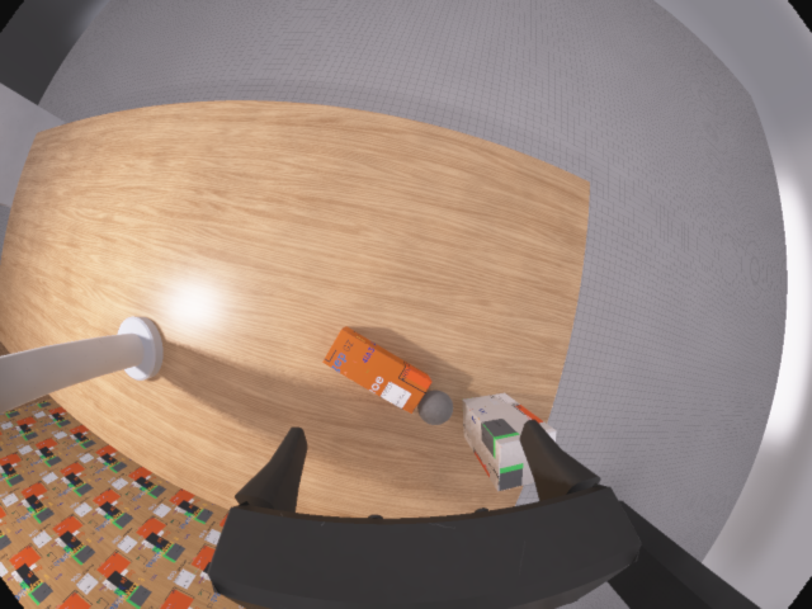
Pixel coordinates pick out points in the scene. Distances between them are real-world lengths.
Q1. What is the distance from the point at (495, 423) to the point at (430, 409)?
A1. About 72 mm.

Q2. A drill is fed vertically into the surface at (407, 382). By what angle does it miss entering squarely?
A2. About 0 degrees.

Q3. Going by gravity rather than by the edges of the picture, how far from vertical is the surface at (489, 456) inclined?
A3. About 0 degrees.

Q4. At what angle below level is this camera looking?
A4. About 86 degrees.

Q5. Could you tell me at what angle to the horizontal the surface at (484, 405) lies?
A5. About 90 degrees.

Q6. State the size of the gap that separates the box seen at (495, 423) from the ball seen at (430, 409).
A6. About 16 mm.

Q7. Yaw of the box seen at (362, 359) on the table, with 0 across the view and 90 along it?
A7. About 31 degrees.

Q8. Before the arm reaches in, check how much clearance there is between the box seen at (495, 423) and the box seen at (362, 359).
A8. About 53 mm.

